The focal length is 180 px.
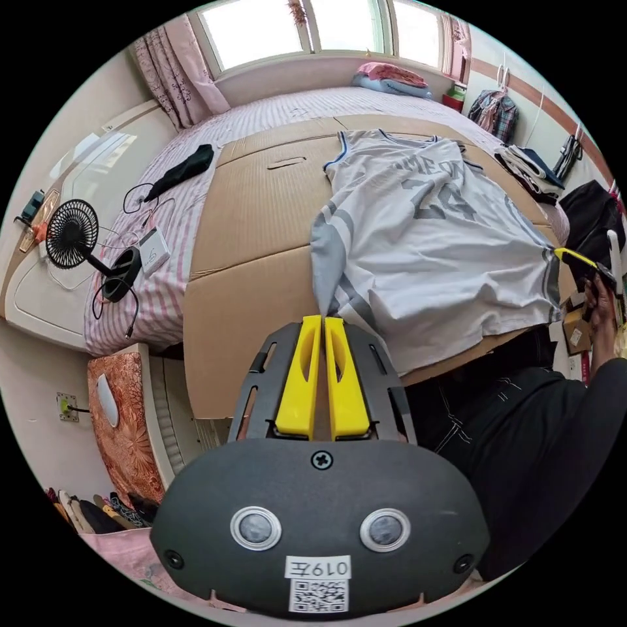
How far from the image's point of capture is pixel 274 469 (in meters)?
0.043

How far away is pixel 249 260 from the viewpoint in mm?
293

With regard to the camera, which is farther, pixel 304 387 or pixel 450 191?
pixel 450 191

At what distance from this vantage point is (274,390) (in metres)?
0.074

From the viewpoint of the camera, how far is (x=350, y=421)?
0.207ft

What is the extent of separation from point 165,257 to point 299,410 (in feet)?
1.557

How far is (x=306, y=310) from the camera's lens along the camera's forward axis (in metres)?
0.255

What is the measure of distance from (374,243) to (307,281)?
12.1cm

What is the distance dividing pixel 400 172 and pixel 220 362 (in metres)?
0.527

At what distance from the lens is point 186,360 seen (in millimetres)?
251

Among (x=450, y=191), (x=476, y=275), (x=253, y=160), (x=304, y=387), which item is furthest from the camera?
(x=253, y=160)

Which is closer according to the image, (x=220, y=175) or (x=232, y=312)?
(x=232, y=312)

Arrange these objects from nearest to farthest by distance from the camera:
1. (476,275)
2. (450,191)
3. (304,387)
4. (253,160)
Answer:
(304,387), (476,275), (450,191), (253,160)

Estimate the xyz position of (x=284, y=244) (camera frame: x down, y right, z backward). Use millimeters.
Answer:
(-123, -53, -292)

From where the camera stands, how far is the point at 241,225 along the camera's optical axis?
0.320 m

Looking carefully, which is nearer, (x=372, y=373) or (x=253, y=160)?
(x=372, y=373)

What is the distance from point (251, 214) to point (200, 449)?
2.279ft

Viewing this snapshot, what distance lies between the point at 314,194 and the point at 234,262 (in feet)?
0.676

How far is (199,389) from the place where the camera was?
23.7cm

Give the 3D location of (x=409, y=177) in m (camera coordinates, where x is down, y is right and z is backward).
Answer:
(-0.317, 0.210, -0.312)

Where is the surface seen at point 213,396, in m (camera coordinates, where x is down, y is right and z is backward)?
(0.117, -0.153, -0.233)

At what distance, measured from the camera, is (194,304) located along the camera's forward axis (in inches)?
10.95

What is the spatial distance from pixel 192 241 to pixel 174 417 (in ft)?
1.594
